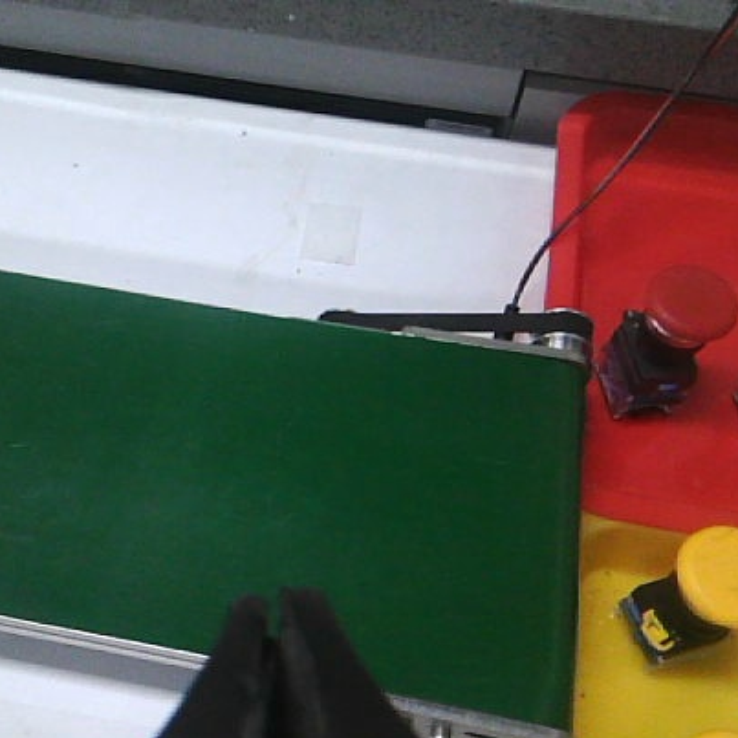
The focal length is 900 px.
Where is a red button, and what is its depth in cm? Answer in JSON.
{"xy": [693, 310], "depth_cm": 37.1}
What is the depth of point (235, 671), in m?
0.09
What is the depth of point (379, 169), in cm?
51.7
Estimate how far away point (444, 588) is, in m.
0.32
